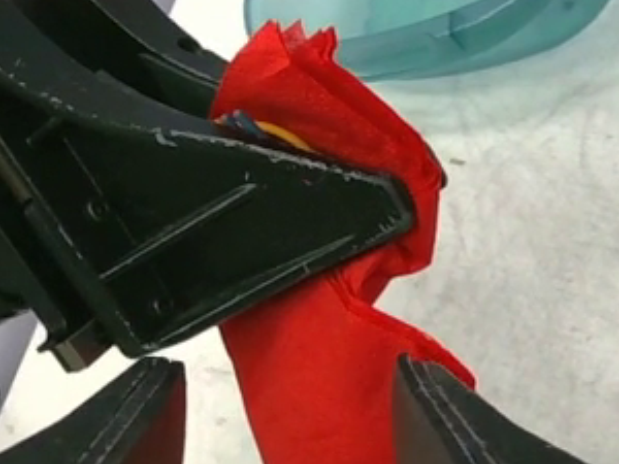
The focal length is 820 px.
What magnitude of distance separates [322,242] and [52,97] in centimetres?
7.2

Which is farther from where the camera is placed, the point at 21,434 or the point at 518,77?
the point at 21,434

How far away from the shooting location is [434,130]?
0.51 metres

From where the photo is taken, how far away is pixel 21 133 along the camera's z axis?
0.20m

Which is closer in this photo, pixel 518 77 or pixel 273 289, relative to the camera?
pixel 273 289

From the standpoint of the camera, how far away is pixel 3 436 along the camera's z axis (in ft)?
2.39

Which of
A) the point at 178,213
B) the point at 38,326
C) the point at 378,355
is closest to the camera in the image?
the point at 378,355

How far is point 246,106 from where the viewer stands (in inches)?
7.50

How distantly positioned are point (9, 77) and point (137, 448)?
11.8 centimetres

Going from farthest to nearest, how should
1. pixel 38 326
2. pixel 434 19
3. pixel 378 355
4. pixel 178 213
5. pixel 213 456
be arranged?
pixel 38 326, pixel 213 456, pixel 434 19, pixel 178 213, pixel 378 355

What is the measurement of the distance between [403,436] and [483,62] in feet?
1.24

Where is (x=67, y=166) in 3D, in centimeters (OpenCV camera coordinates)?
(-6.2, -1.7, 20.6)

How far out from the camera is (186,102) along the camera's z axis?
216 millimetres

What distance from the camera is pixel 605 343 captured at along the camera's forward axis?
1.279 ft

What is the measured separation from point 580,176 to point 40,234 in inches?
12.15

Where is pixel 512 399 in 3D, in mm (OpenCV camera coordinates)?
(103, 85, 412)

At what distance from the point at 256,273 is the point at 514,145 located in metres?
0.30

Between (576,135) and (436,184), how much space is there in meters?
0.29

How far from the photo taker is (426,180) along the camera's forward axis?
0.18 meters

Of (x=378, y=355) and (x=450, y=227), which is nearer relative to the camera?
(x=378, y=355)

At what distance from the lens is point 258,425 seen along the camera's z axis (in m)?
0.21

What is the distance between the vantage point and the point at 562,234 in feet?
1.40

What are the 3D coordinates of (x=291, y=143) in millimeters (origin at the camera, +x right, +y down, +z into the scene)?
(-4, -20, 189)
